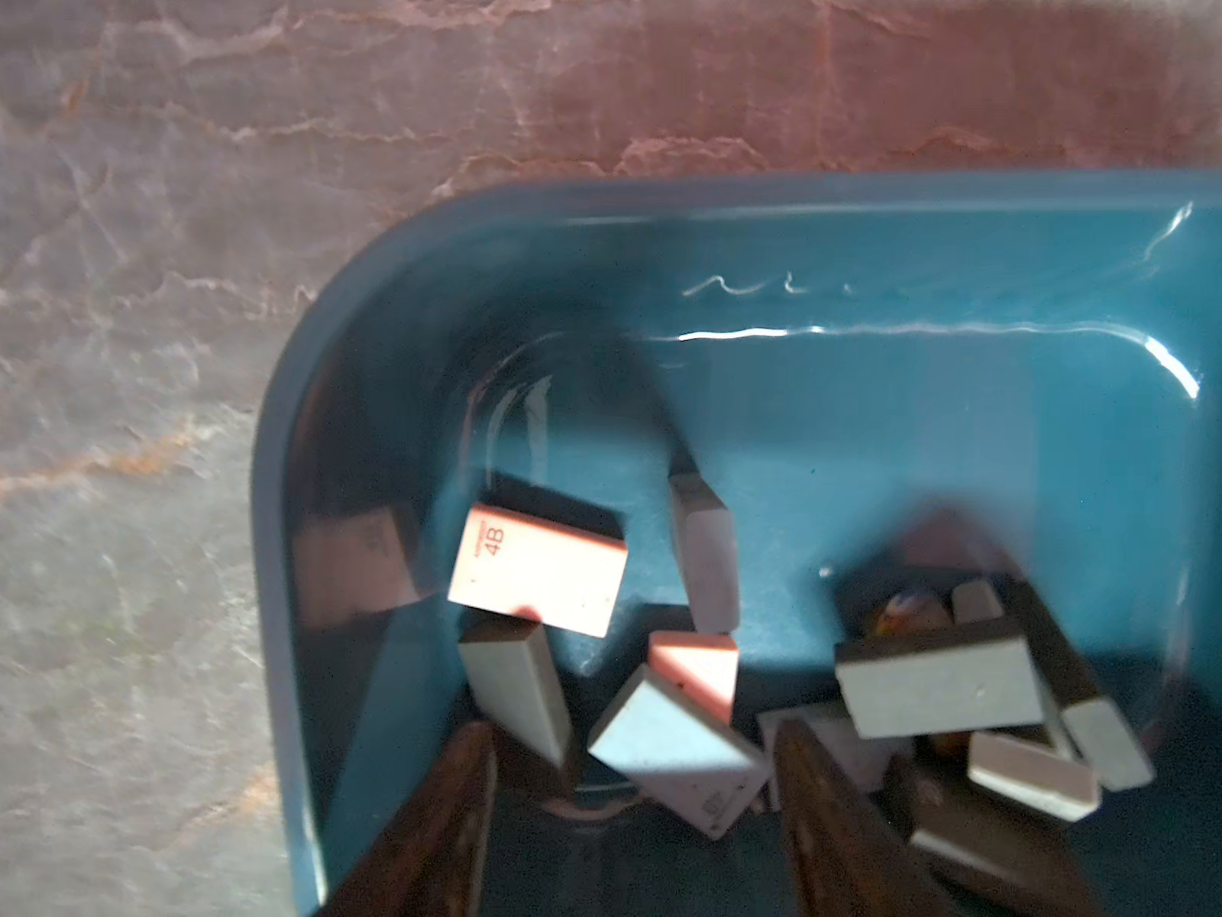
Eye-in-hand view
For a two-finger grasp, how wide is the white eraser located at (686, 759) in cm? Answer: 2.6 cm
How long do you think the white eraser located at (686, 759) is in cm? Answer: 4.8 cm
how wide the grey eraser located at (952, 679) is in cm? Answer: 2.6 cm
Please tell me the depth of the grey eraser located at (952, 679) as seen from the camera. Measure in cm. Answer: 12.9 cm
